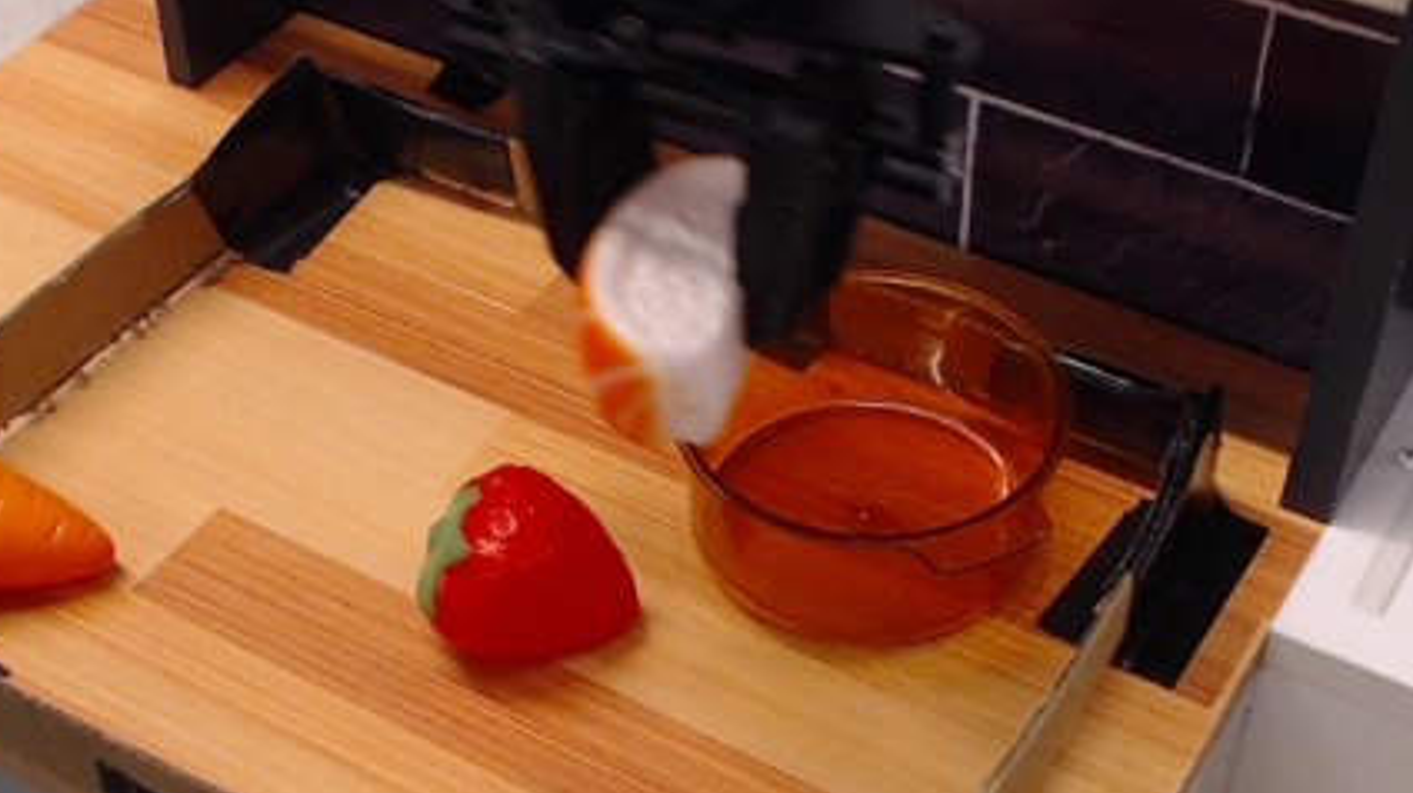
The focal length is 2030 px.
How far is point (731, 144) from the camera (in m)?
0.37
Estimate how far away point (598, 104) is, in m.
0.38
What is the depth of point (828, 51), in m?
0.35
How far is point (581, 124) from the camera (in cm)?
37.5
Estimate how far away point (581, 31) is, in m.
0.37
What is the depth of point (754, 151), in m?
0.36
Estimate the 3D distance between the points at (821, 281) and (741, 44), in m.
0.06
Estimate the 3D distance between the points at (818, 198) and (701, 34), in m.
0.04
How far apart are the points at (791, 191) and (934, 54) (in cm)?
3.4
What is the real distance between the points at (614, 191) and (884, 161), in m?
0.06
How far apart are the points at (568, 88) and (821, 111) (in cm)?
4.9
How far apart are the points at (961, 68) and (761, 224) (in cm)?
4.6
